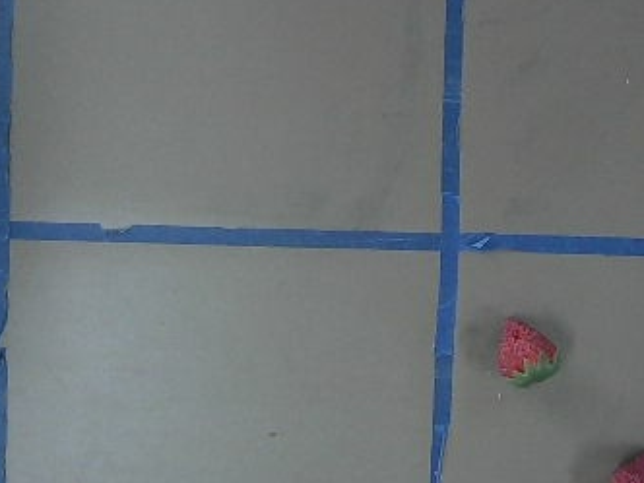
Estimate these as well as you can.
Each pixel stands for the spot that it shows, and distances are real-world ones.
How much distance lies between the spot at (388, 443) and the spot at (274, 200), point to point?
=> 5.7 inches
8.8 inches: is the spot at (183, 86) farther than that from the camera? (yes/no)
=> Yes
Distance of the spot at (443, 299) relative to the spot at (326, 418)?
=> 3.6 inches
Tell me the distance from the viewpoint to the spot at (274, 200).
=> 19.1 inches
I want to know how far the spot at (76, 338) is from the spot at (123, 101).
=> 5.1 inches
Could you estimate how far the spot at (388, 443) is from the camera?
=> 19.3 inches
